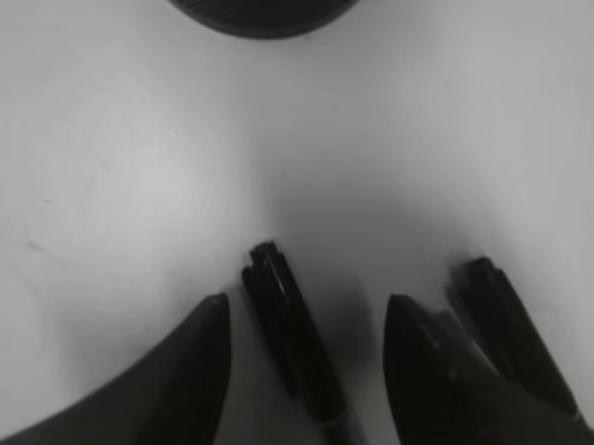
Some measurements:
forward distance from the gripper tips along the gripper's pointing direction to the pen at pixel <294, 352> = 8 millimetres.
